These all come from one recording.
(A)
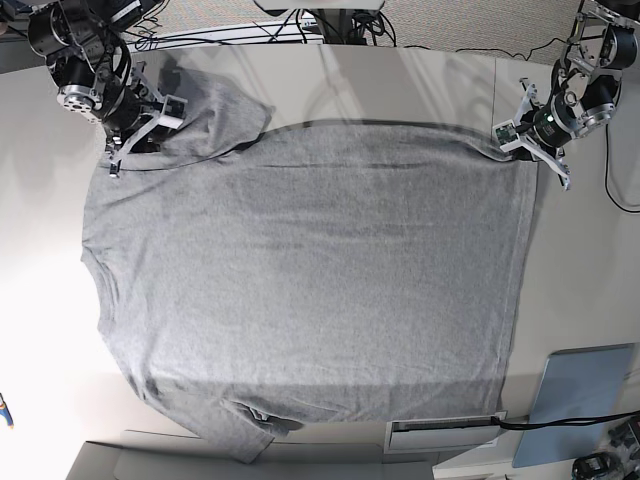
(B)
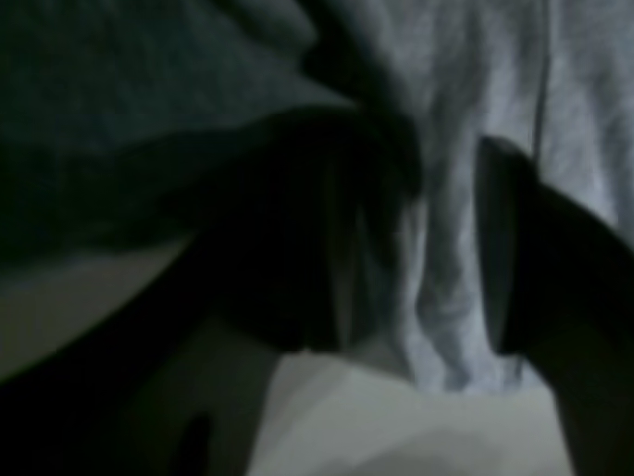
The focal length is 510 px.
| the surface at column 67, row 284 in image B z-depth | 9.8 cm |
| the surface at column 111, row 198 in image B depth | 9.3 cm |
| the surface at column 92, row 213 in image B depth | 9.3 cm |
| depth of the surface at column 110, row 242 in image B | 9.6 cm |
